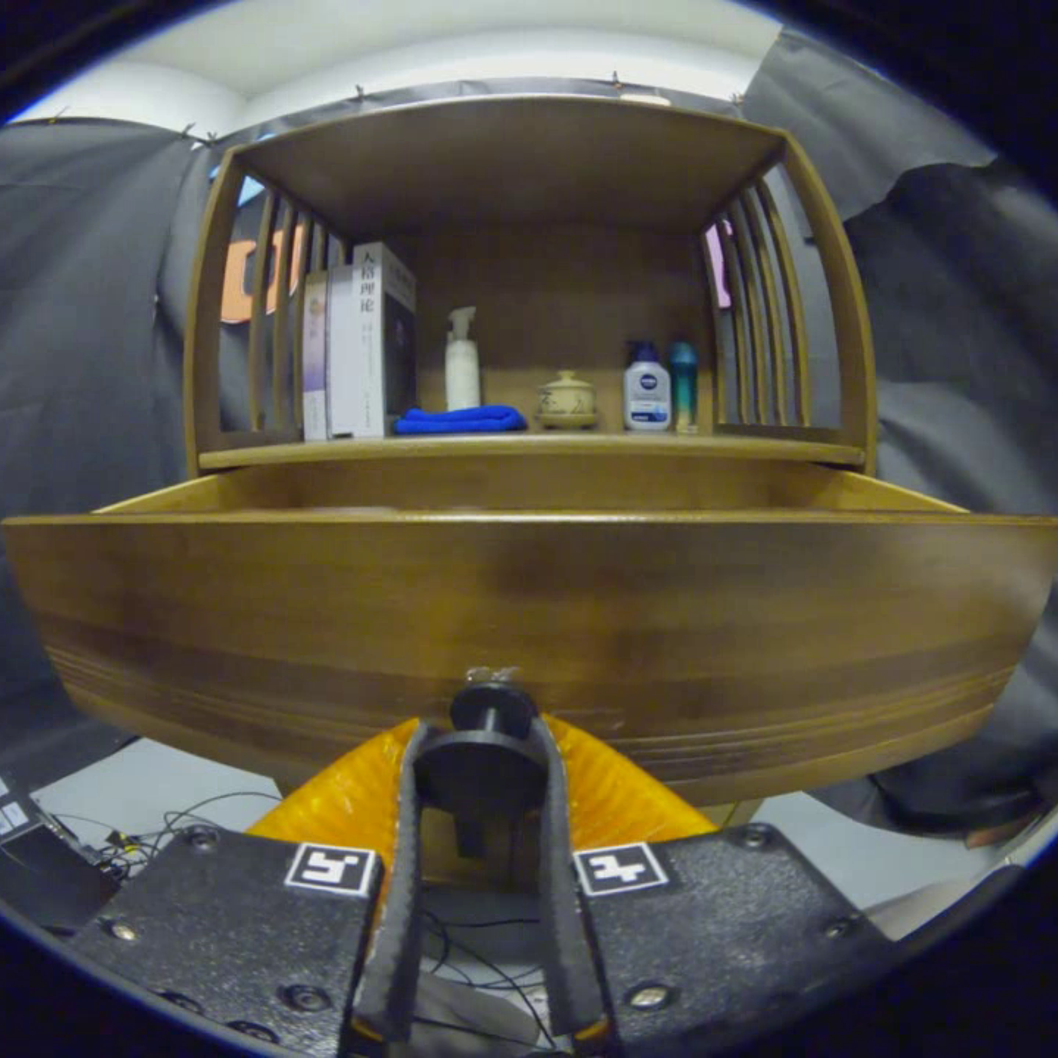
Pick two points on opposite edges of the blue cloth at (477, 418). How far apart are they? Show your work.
Physical size ≈ 13.9 cm
Endpoints: (397, 422), (523, 417)
Apparent size = √((523 - 397)² + (422 - 417)²) = 126 px
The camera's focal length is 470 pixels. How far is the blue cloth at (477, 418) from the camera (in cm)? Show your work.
Depth = focal length · physical size / apparent size = 470 · 13.9 / 126 = 51.8 cm
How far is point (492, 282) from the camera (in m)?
0.585
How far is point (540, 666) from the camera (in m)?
0.137
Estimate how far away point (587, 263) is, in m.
0.560
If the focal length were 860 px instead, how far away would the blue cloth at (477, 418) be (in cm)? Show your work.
Depth = focal length · physical size / apparent size = 860 · 13.9 / 126 = 94.9 cm
